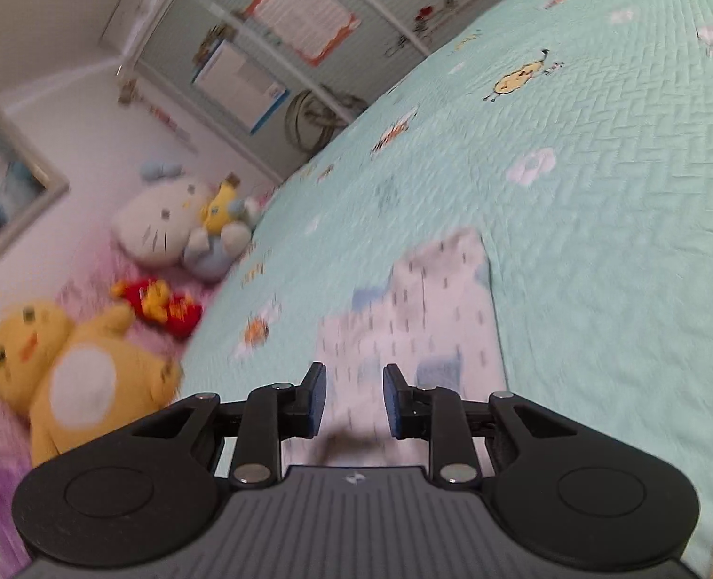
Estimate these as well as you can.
which one closer to camera, the point at (x=576, y=323) or the point at (x=94, y=168)?
point at (x=576, y=323)
When you look at this picture and think about how far things are from the camera, which would you say is nearer, the point at (x=398, y=1) or the point at (x=397, y=202)?
point at (x=397, y=202)
From where this photo was taken, how far away is the point at (x=169, y=51) in centimetres? Round it. Just the number.
180
